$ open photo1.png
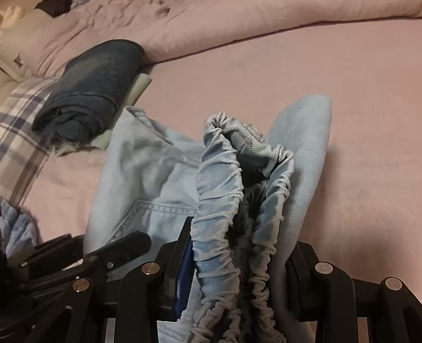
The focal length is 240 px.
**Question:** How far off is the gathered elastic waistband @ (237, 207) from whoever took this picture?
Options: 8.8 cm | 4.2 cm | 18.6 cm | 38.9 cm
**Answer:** 8.8 cm

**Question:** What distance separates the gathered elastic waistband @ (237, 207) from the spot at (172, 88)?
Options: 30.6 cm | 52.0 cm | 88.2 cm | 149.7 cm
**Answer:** 30.6 cm

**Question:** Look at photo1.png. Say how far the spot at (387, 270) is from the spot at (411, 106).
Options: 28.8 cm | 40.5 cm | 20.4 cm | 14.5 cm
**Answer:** 14.5 cm

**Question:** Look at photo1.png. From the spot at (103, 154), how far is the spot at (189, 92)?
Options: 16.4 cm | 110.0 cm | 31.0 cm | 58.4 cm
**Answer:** 16.4 cm

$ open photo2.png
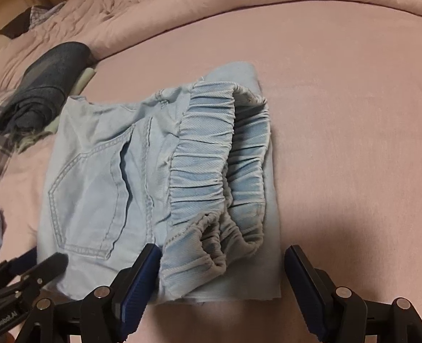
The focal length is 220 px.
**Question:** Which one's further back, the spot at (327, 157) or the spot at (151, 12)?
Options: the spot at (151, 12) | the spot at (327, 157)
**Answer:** the spot at (151, 12)

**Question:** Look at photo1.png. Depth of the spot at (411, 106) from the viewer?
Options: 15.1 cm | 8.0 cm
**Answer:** 15.1 cm

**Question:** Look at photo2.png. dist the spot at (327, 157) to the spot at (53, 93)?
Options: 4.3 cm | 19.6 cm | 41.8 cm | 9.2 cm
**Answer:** 41.8 cm

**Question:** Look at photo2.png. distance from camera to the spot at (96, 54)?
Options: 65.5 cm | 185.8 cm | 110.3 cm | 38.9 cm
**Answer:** 38.9 cm

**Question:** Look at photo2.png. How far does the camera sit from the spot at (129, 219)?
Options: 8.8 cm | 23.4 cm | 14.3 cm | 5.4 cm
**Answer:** 14.3 cm

